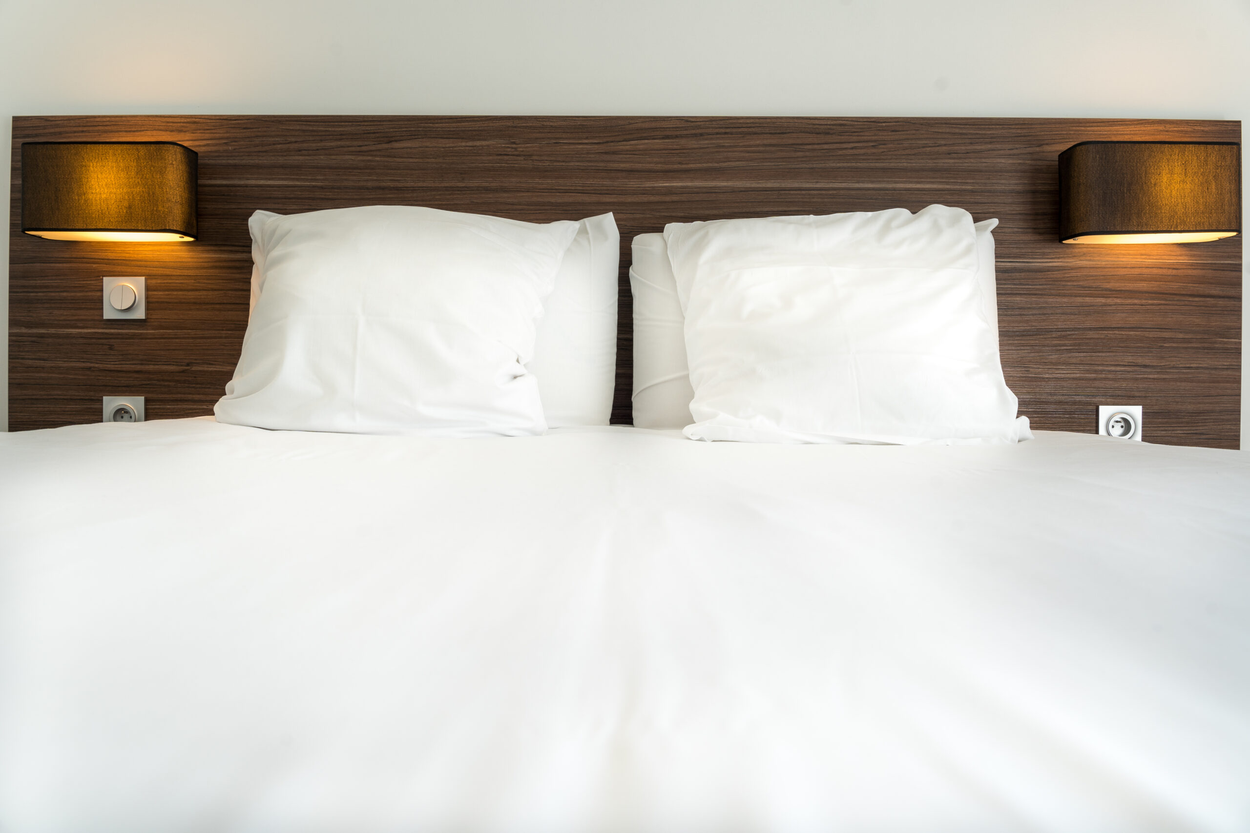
Prompt: Compute the real length of the wooden headboard. Answer in a sentence.
Response: The estimate for the length of the wooden headboard is 2.31 metres.

Prompt: From the image, estimate how long the wall lamp at (x=1149, y=191) really is. Answer in a sentence.
Response: Physically, the wall lamp at (x=1149, y=191) is about 0.32 metres in length.

Prompt: Distance from the wall lamp at (x=1149, y=191) to the wooden headboard at (x=648, y=186)? Answer in a sentence.
Response: The distance of the wooden headboard at (x=648, y=186) from the wall lamp at (x=1149, y=191) is about 0.89 metres.

